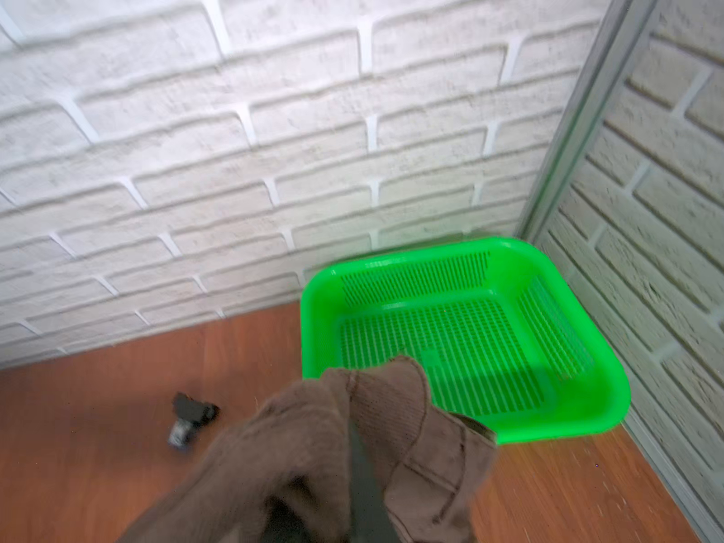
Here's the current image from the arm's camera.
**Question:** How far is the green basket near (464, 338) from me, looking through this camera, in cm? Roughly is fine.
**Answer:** Roughly 52 centimetres from the viewpoint.

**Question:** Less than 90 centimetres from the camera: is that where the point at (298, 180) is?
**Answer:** Yep

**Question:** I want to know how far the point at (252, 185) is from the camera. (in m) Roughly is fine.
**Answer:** Its depth is about 0.41 metres.

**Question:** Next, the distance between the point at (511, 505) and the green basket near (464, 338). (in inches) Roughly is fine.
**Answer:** roughly 8 inches

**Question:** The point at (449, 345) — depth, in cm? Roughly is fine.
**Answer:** Roughly 51 centimetres.

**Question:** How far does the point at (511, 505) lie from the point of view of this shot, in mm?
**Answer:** Looks like 393 millimetres.

